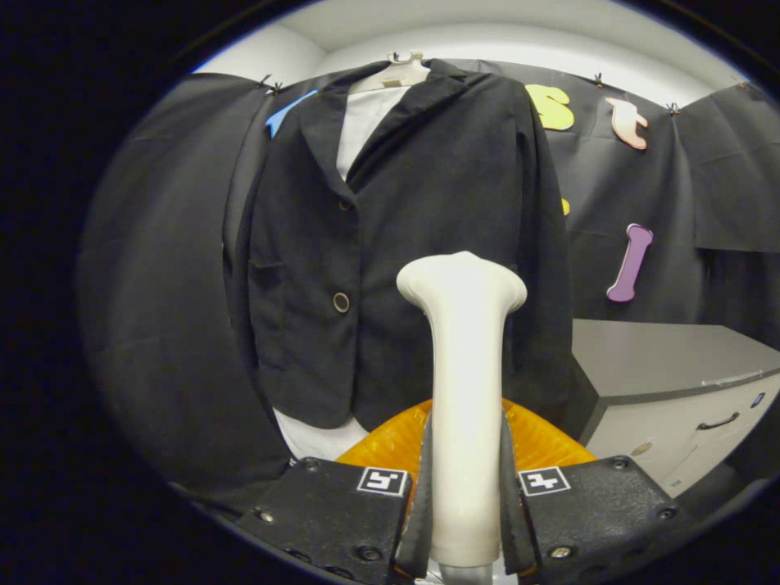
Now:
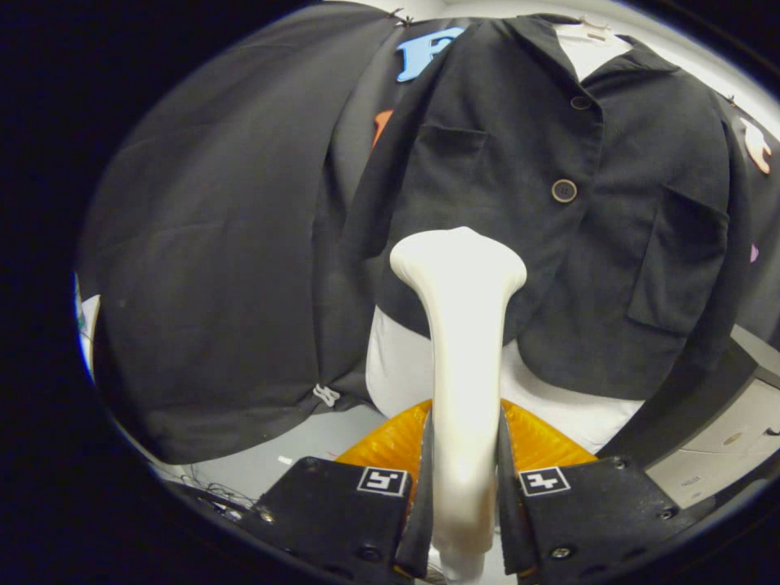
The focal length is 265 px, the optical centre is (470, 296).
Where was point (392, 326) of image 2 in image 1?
[284, 418]
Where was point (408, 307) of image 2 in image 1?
[284, 404]
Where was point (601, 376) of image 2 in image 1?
hidden
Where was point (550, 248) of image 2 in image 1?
[341, 353]
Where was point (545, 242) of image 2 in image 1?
[336, 348]
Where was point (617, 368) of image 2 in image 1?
hidden
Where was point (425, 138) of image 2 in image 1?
[251, 275]
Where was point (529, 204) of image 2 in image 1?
[318, 321]
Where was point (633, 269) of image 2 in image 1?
[412, 352]
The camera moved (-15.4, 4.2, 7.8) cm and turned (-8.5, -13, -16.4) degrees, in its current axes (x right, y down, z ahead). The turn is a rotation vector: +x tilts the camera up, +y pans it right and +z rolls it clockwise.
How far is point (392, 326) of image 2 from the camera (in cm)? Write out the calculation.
In image 1: (284, 418)
Lens distortion: too large to triangulate
Estimated depth ≈ 26.3 cm
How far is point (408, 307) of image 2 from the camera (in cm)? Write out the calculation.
In image 1: (284, 404)
Lens distortion: too large to triangulate
Estimated depth ≈ 24.7 cm
